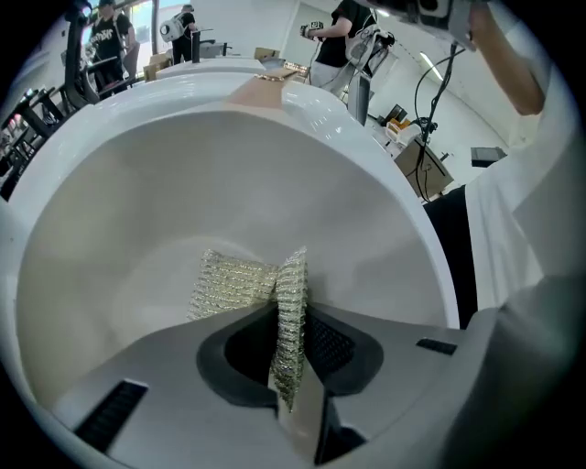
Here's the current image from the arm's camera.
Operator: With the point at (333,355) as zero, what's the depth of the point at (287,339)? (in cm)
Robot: Approx. 2.5cm
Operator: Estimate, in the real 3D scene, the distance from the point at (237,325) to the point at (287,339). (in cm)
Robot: Approx. 4.5cm
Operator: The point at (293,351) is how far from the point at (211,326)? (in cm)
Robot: Approx. 6.3cm
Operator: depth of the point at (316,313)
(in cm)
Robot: Approx. 8.4cm
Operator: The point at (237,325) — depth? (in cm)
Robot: Approx. 6.5cm
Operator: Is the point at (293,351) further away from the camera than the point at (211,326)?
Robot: Yes
